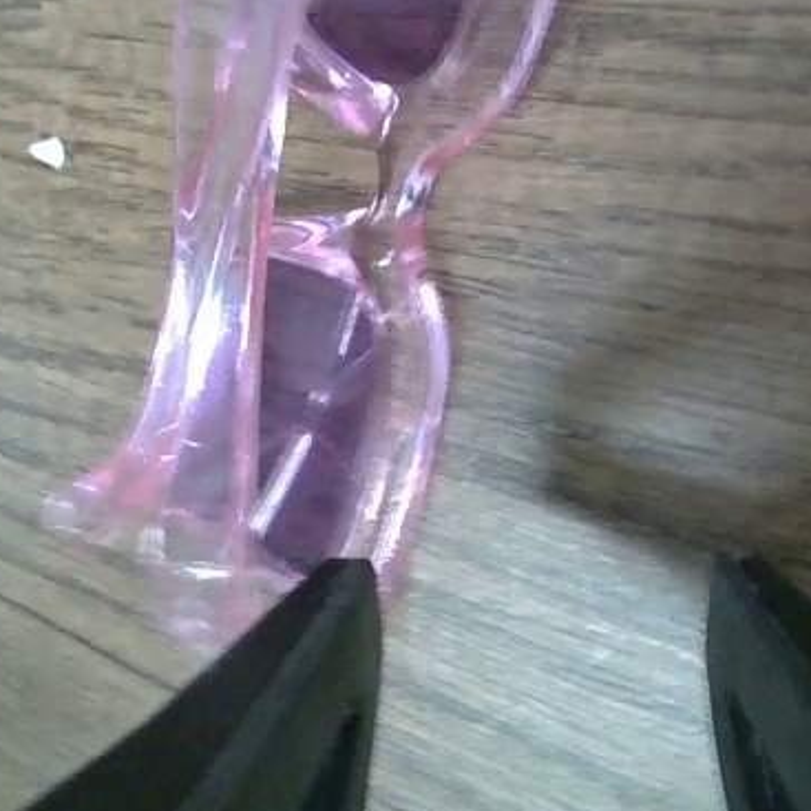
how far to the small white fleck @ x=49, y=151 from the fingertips Roughly 11.2 cm.
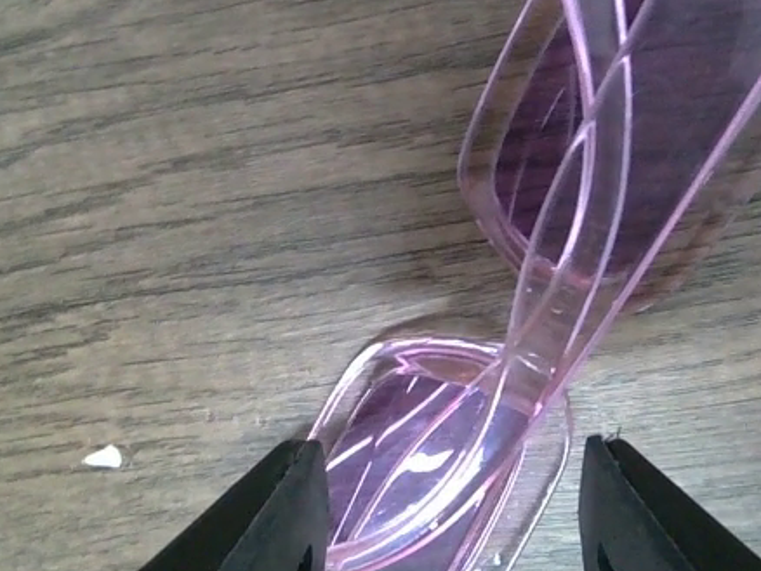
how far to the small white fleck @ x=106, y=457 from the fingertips Roughly 8.3 cm.
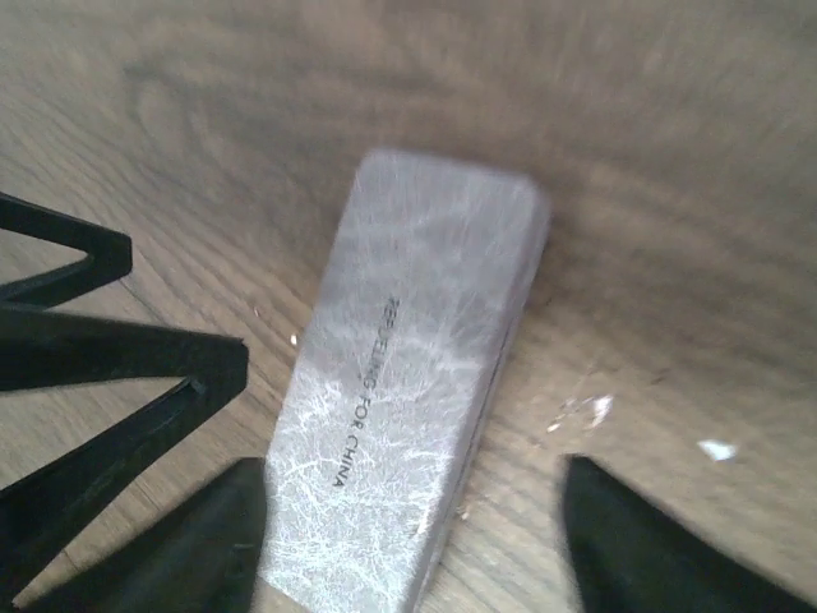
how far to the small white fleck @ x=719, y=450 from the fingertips Roughly 11.9 cm.
